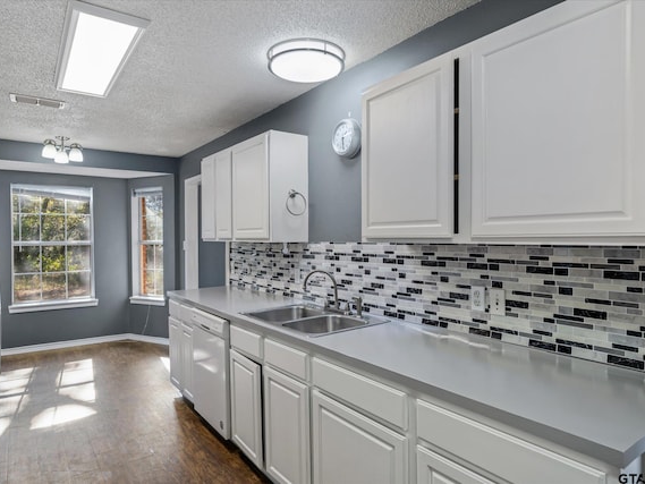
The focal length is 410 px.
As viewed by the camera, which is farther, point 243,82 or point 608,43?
point 243,82

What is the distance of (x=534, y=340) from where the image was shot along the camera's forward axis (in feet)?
5.53

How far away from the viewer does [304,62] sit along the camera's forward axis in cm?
214

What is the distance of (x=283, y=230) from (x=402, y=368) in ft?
5.28

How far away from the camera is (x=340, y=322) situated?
247 cm

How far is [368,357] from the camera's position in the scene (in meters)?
1.61

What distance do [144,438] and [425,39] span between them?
3.09 meters

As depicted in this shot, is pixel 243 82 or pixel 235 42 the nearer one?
pixel 235 42

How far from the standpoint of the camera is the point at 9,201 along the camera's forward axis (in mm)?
4853

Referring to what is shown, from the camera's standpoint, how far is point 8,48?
220 cm

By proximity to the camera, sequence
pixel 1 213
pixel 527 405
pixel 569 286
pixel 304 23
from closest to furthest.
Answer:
pixel 527 405, pixel 569 286, pixel 304 23, pixel 1 213

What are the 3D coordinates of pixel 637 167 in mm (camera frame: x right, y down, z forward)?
(857, -204, 1137)

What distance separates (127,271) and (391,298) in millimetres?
4562

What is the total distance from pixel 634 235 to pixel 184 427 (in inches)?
116

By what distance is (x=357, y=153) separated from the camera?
2554mm

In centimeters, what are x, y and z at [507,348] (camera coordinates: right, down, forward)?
(77, 44, 172)

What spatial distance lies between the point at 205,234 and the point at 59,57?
6.26 feet

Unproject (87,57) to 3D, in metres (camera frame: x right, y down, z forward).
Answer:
(-1.36, -1.07, 2.31)

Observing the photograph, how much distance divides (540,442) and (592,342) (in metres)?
0.62

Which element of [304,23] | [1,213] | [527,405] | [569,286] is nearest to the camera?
[527,405]

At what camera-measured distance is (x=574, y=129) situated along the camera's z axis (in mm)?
1275

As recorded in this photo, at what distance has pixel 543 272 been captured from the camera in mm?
1654

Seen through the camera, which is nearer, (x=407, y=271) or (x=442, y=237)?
(x=442, y=237)
